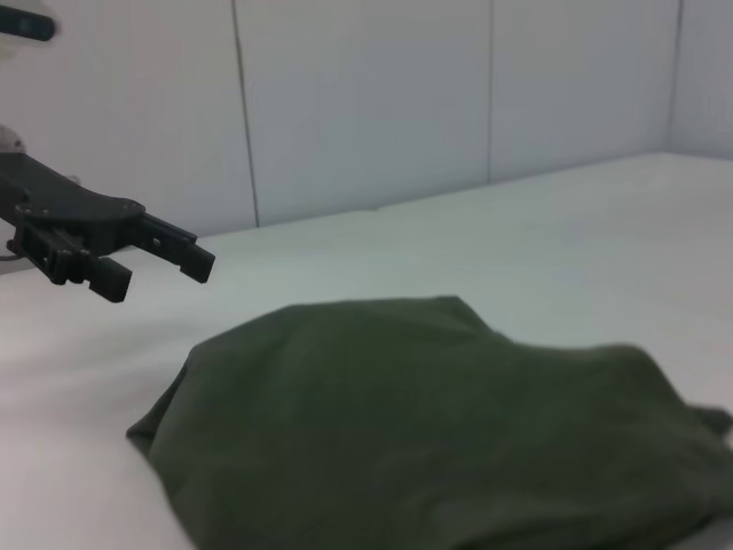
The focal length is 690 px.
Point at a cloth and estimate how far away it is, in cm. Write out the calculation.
Position in the image: (385, 424)
Endpoints: (135, 423), (704, 423)
Size in pixels = 704 - 135 = 569 px
Physical size: about 31.3 cm
Depth = focal length * physical size / size in pixels = 690 * 31.3 / 569 = 38.0 cm
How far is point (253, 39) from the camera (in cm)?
83.7
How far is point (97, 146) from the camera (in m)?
0.79
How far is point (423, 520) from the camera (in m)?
0.30
